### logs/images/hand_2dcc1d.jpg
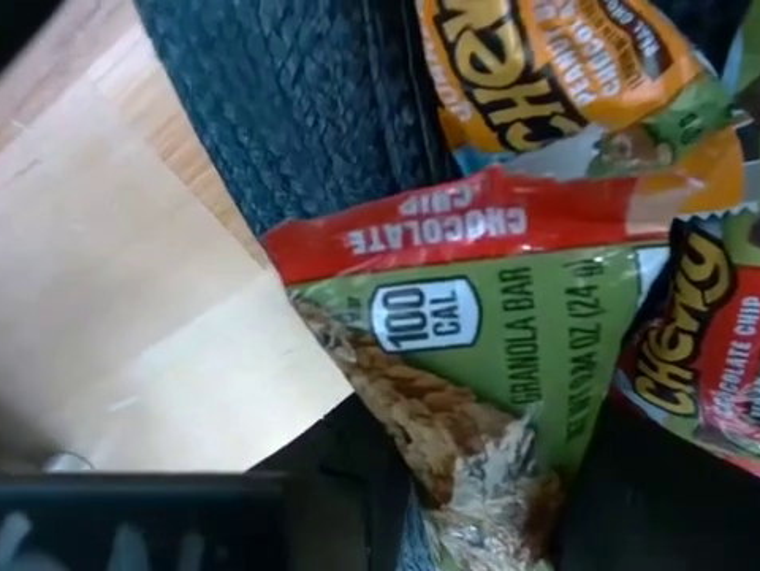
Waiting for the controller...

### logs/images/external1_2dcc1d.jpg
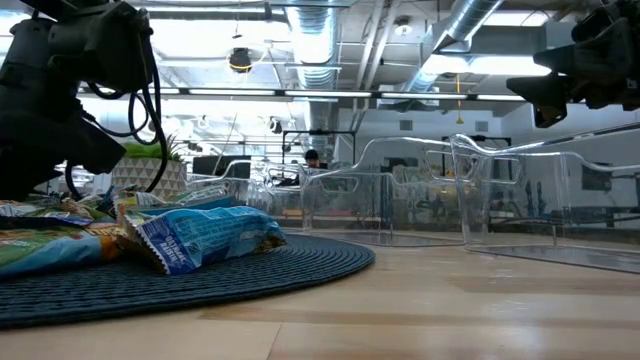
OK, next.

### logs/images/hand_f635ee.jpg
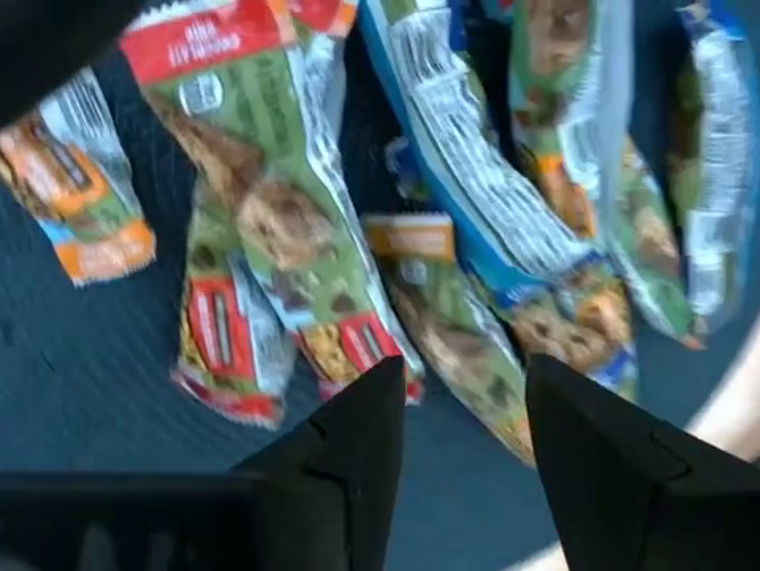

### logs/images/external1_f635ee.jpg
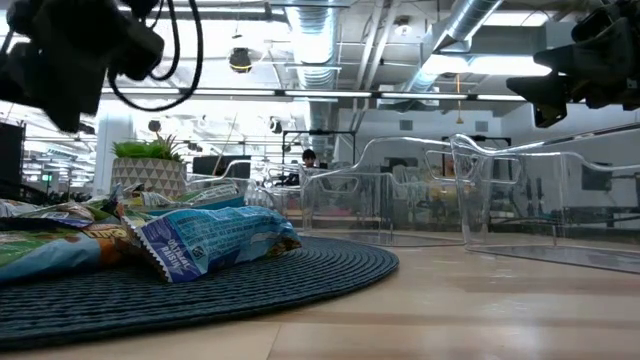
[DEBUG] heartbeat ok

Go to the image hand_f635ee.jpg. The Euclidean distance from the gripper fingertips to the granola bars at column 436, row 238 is 6.5 centimetres.
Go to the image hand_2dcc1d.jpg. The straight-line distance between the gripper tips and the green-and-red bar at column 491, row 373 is 4.3 centimetres.
